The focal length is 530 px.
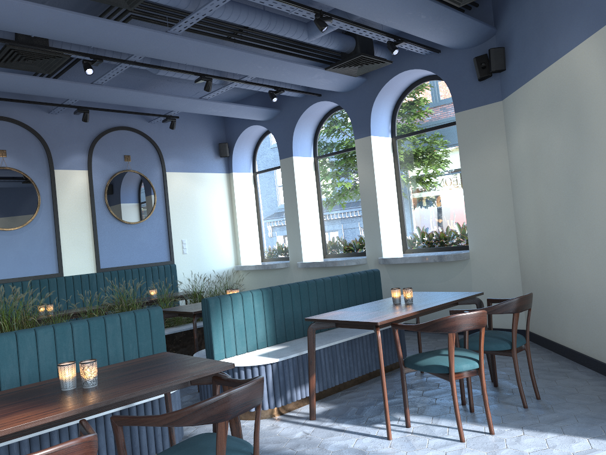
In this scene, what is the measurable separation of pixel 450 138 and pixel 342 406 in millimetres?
4177

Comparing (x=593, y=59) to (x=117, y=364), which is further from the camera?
(x=593, y=59)

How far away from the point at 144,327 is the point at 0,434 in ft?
6.12

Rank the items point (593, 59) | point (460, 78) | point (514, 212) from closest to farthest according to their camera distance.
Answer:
point (593, 59)
point (514, 212)
point (460, 78)

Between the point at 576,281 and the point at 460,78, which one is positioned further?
the point at 460,78

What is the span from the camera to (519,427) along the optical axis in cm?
343

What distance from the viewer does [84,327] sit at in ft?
11.5

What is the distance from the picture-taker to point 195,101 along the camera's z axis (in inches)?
296

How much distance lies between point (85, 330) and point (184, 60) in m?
3.34

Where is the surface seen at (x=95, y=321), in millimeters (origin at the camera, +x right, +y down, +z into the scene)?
(-1391, 626, 3556)

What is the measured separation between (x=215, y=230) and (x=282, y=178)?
1644 mm

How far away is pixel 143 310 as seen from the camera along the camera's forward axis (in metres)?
3.81

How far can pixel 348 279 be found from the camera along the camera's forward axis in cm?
534

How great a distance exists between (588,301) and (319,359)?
233 cm

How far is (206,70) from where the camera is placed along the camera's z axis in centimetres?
687

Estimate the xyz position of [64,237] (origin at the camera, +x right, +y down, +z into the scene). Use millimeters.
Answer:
(-3412, 137, 7605)

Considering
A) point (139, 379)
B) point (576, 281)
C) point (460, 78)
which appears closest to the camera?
point (139, 379)

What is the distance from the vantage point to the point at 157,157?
874 cm

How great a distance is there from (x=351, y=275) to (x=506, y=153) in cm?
230

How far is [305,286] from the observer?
16.1ft

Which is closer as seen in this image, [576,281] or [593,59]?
[593,59]

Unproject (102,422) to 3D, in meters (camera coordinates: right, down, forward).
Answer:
(-1.18, 1.15, 3.12)

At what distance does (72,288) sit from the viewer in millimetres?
7541
